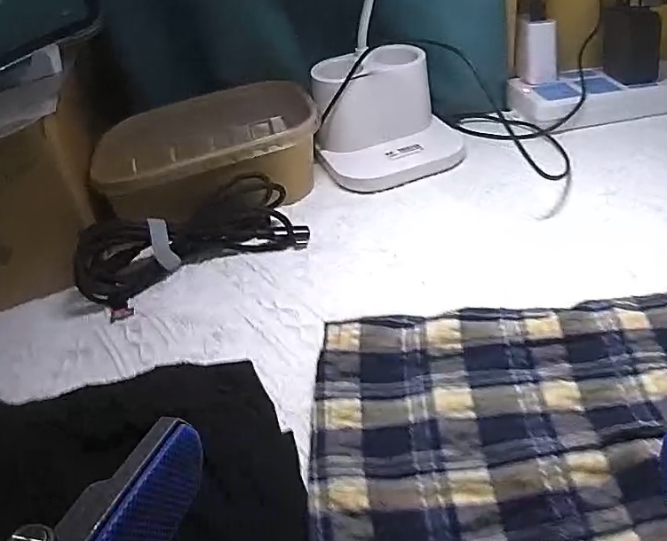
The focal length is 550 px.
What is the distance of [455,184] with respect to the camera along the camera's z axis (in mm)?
365

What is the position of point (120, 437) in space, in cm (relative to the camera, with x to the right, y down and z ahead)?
(-9.6, 7.2, 21.9)

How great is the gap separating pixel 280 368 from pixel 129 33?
30.2cm

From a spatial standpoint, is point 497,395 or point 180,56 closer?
point 497,395

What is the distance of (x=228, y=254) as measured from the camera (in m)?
0.341

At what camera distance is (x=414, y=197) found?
0.362 meters

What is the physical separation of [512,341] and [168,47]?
34.3 centimetres

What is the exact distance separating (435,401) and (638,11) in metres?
0.371

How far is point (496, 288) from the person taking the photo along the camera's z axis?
0.920 ft

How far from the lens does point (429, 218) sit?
339 mm

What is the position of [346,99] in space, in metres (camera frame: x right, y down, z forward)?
(0.007, -0.122, 0.379)

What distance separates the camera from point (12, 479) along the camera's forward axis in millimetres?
210

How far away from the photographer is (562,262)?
0.939 ft

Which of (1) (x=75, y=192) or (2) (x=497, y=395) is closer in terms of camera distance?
(2) (x=497, y=395)

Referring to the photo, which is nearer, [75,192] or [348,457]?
[348,457]

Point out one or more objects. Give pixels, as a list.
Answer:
- plaid pants (659, 465)

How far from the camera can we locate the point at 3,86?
0.280 meters

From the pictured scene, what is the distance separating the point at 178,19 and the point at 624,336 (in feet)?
1.245
